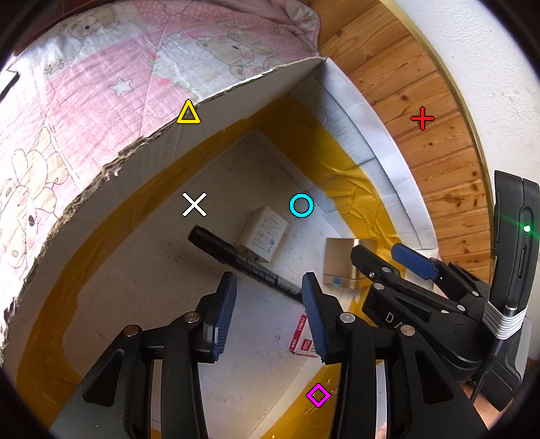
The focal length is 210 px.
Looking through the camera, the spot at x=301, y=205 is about 23.2 cm away.
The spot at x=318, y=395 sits 15.4 cm from the camera.
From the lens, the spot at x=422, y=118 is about 31.8 cm away.
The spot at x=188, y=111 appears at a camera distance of 5.3 cm.
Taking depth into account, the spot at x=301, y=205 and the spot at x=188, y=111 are 19.0 cm apart.
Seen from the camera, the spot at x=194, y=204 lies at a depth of 17.1 cm.
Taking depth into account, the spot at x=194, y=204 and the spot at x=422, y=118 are 47.8 cm apart.
